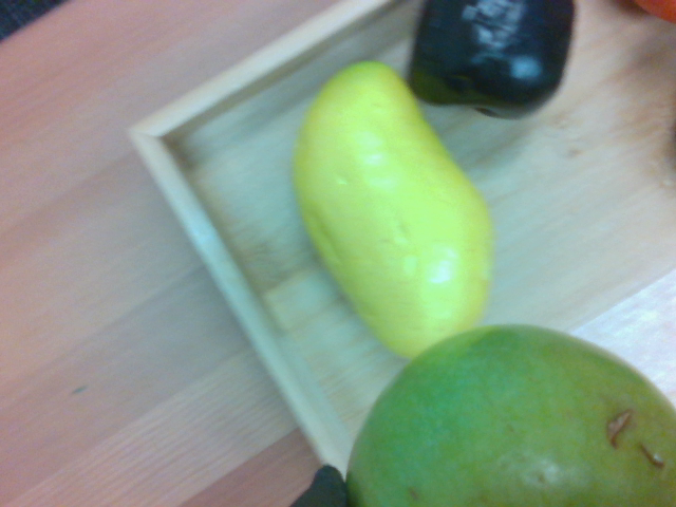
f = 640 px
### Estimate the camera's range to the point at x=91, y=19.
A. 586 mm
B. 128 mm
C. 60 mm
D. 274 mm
D

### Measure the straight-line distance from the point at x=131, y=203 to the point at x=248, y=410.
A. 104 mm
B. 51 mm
A

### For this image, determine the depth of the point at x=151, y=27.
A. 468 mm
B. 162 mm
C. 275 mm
C

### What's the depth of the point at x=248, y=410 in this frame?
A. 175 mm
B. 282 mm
B

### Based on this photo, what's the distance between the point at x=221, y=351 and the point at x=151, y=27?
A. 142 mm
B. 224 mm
A

